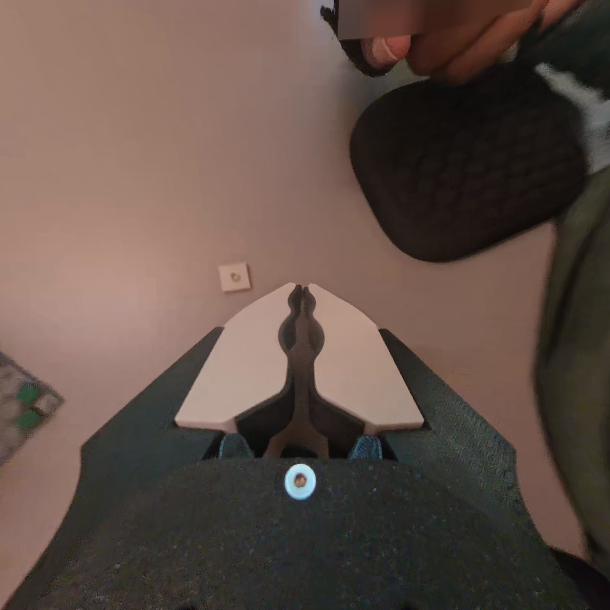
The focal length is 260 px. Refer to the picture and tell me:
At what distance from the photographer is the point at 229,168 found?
16.4cm

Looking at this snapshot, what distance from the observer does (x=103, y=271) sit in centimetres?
14.2

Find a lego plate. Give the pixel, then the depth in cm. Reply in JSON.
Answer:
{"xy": [23, 403], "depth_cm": 12.2}

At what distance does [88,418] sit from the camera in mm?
131

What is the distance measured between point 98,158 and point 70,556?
0.611 feet

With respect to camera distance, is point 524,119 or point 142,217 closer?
point 142,217

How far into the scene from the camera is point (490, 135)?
18.1 centimetres

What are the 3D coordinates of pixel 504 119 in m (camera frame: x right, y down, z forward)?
(0.144, -0.134, 0.185)

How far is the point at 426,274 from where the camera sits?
18.0cm

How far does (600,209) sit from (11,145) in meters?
0.384

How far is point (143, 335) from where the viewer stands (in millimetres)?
141

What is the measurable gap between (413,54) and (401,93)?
0.044 metres

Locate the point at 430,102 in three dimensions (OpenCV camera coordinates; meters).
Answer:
(0.087, -0.140, 0.177)

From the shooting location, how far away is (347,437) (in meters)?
0.069

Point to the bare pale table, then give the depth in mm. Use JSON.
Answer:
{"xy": [132, 198], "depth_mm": 151}

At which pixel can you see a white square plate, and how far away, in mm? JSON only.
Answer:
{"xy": [234, 276], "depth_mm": 153}

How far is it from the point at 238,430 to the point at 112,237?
143mm

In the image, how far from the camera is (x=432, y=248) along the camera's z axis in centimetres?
17.1

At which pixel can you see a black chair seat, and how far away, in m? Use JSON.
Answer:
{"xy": [462, 165], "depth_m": 0.174}

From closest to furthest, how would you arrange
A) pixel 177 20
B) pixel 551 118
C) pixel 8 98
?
1. pixel 8 98
2. pixel 177 20
3. pixel 551 118

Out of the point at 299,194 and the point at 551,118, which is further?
the point at 551,118
